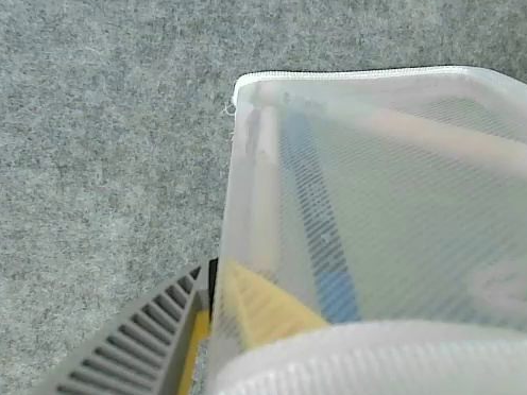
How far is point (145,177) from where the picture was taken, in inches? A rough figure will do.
About 10in.
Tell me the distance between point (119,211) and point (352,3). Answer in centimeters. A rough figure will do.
About 16cm.
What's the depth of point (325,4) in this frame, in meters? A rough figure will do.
About 0.25m.
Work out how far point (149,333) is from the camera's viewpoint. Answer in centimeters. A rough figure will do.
About 8cm.
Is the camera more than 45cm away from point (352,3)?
No.
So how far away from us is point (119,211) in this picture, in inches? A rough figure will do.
About 10in.
